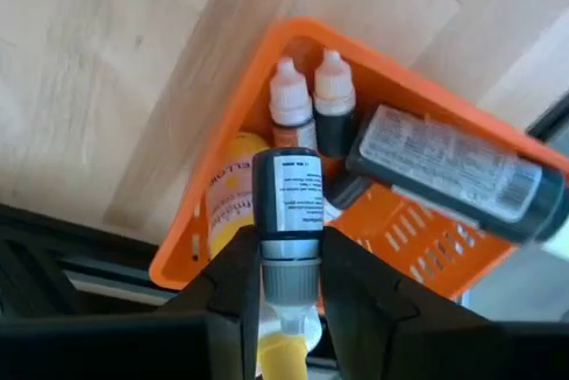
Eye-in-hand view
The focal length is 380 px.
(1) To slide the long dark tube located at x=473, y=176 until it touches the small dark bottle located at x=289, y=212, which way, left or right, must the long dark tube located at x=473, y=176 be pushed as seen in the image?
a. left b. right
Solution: a
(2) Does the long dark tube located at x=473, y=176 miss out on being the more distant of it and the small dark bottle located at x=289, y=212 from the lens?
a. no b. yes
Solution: a
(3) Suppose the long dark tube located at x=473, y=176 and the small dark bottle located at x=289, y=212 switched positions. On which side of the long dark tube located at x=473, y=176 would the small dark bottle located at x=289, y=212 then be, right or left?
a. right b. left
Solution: a
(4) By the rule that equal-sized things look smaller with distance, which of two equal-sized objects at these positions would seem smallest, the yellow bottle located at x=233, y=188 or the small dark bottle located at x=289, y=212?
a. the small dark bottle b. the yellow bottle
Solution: b
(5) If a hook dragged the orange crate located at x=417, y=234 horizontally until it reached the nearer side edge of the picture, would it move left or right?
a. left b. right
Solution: b
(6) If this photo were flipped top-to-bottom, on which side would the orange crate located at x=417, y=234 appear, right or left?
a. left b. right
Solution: b
